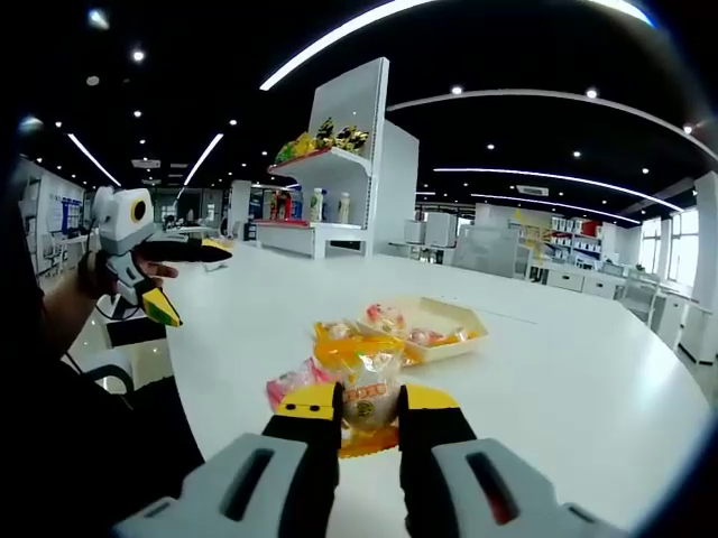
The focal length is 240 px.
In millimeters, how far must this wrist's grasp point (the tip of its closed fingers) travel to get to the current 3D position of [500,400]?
177

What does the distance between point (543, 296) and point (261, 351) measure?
85.1 centimetres

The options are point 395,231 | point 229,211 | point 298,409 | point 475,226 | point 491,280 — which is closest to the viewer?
point 298,409

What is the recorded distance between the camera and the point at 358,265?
1.016 m

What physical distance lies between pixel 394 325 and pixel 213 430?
27.3 centimetres

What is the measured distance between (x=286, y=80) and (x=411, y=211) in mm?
2750

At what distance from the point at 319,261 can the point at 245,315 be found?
25.04 inches

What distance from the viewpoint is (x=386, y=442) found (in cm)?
8.4

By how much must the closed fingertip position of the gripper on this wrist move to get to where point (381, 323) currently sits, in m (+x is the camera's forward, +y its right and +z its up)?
(0.212, 0.008, -0.022)

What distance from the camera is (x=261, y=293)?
1.696 feet

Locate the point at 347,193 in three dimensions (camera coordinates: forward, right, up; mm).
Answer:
(1285, -123, 435)

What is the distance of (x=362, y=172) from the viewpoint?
1.219m

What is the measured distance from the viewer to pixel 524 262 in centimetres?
191.9

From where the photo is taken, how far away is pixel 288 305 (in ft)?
1.512

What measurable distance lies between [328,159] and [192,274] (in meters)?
0.839

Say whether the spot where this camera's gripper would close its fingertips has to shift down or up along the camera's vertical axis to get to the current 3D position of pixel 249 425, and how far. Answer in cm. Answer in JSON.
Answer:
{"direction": "down", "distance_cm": 7.8}

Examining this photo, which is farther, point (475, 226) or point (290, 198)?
point (475, 226)

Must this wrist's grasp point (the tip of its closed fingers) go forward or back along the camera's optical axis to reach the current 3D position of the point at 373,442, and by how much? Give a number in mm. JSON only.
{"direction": "back", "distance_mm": 45}

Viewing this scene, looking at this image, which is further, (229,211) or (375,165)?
(229,211)

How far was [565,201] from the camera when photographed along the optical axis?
4.366m

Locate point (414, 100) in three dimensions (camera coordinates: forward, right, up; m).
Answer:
(2.556, 0.613, 2.298)

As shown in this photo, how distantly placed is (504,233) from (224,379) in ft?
5.310

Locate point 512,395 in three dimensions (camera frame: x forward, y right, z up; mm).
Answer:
(208, 164, -144)

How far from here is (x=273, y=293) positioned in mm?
523

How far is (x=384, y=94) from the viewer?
115.9 cm

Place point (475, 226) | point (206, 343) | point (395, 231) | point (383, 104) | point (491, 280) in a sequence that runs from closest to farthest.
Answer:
point (206, 343) → point (491, 280) → point (383, 104) → point (475, 226) → point (395, 231)

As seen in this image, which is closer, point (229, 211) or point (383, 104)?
point (383, 104)
